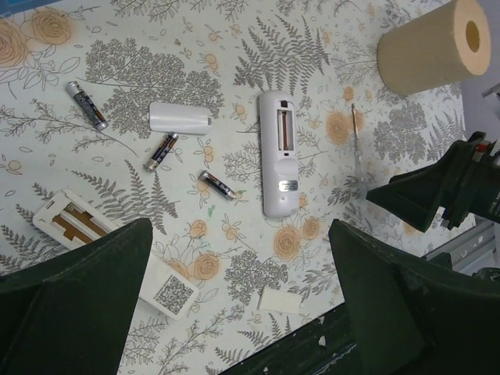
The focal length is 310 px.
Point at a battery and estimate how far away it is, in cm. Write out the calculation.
Pixel: (73, 89)
Opposite edges: (69, 83), (103, 128)
Size in pixels = sqrt((103 - 69)^2 + (128 - 83)^2) = 56 px
True size ≈ 4.3 cm
Distance from the camera = focal length * true size / size in pixels = 310 * 4.3 / 56 = 23.8 cm
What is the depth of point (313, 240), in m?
0.39
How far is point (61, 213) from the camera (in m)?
0.23
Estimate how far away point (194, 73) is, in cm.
30.8
